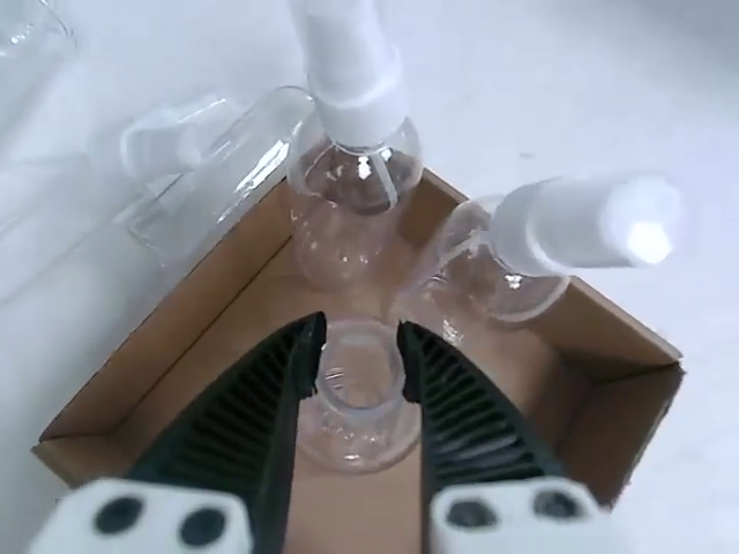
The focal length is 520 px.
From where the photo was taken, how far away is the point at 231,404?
102 millimetres

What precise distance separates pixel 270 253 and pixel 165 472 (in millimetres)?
162

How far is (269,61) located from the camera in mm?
287

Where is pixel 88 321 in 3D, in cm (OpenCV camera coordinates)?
(-12.0, 2.2, 23.1)

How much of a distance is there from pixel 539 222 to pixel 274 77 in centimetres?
21.2

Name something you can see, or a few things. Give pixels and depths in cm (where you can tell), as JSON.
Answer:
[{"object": "loose bottle", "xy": [202, 163], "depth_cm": 26.2}, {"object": "cardboard box", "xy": [225, 336], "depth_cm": 23.3}, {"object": "clear open bottle", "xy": [359, 426]}, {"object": "table", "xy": [579, 92], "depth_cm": 29.7}]

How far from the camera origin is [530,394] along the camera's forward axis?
0.777ft

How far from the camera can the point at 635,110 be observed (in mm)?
296

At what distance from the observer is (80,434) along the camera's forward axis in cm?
19.2

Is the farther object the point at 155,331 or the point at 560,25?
the point at 560,25

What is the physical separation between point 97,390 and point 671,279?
26.1 cm

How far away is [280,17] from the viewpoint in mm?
297

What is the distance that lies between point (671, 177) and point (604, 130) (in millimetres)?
43

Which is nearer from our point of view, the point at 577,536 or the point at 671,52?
the point at 577,536

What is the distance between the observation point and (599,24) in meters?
0.316

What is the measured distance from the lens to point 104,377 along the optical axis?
0.594ft

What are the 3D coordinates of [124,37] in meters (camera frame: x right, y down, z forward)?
(-0.129, -0.126, 0.284)

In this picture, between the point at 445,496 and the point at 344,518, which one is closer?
the point at 445,496
